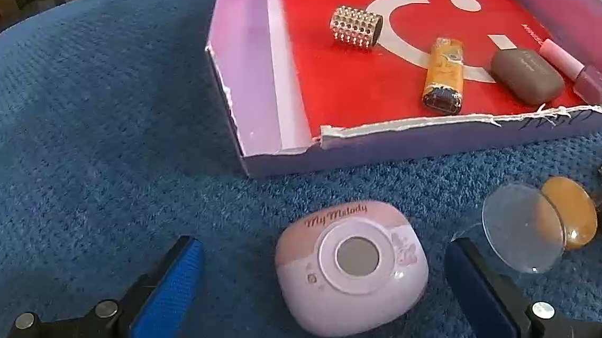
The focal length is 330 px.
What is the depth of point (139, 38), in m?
0.225
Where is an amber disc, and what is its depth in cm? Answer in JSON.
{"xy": [570, 211], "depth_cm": 11.8}
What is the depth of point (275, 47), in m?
0.213
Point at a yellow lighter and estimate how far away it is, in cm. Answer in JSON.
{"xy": [443, 74], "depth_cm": 17.8}
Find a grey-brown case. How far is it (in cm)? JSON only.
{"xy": [527, 75], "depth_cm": 18.2}
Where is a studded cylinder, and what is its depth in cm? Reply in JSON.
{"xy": [355, 27], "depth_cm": 20.0}
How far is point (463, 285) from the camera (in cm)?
9.2
